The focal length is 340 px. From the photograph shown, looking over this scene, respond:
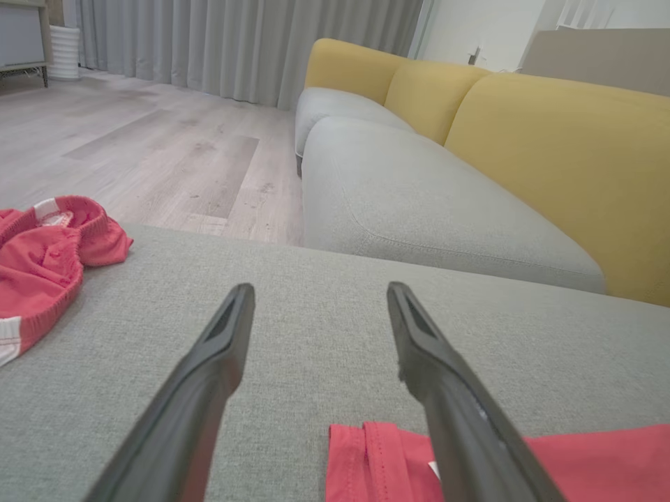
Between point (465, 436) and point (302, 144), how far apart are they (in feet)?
5.622

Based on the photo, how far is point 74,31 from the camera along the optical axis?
2332 mm

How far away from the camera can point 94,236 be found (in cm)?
27.7

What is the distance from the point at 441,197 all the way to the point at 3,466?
2.399 ft

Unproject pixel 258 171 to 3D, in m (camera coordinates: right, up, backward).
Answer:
(-0.375, 0.388, -1.674)

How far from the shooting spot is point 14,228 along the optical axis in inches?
9.94

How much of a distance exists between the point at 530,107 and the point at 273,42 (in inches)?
110.54

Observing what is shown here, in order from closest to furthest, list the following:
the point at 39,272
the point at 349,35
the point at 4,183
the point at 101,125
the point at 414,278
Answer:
the point at 39,272
the point at 414,278
the point at 4,183
the point at 101,125
the point at 349,35

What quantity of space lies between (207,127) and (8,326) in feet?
7.347

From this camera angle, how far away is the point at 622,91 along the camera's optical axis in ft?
2.838

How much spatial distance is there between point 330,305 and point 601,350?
0.277 metres

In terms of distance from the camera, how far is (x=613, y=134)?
795 millimetres

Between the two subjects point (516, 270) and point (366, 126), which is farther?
point (366, 126)

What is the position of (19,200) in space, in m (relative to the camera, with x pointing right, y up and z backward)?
(-0.961, 0.157, -0.975)

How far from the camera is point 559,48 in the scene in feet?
4.770

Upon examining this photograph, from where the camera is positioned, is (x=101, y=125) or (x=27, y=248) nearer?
(x=27, y=248)

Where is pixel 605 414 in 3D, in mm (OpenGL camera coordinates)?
(208, -126, -258)

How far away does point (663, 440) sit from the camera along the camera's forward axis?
0.215m

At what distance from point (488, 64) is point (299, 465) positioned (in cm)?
228.1

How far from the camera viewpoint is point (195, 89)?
10.720ft

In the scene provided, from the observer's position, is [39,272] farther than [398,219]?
No

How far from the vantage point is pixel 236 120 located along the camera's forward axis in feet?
8.453

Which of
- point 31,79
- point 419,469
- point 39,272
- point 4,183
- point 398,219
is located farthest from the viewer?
point 31,79
